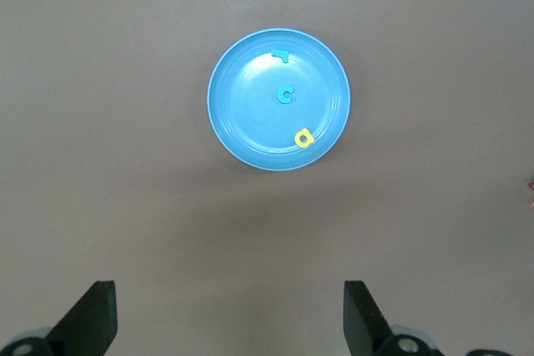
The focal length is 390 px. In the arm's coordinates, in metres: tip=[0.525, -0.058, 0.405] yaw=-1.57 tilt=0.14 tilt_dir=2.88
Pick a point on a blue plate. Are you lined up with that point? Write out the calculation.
Blue plate: at (277, 86)
Where the gripper would land: (258, 124)
Offset right in the image ≈ 0.029 m
Offset up in the image ≈ 0.055 m
Image right, in the arm's axes = (cos(yaw), sin(yaw)) = (cos(-1.57), sin(-1.57)) = (0.001, -1.000)
Image up, in the arm's axes = (-sin(yaw), cos(yaw)) = (1.000, 0.001)
Move = offset right × image right + offset up × image up = 0.029 × (0.001, -1.000) + 0.055 × (1.000, 0.001) = (0.055, -0.029) m
New position = tip + move = (0.525, -0.058) + (0.055, -0.029) = (0.580, -0.087) m
Length of the move = √(0.055² + (-0.029)²) = 0.062 m
Lined up (within 0.02 m)? 0.062 ≥ 0.02, so no
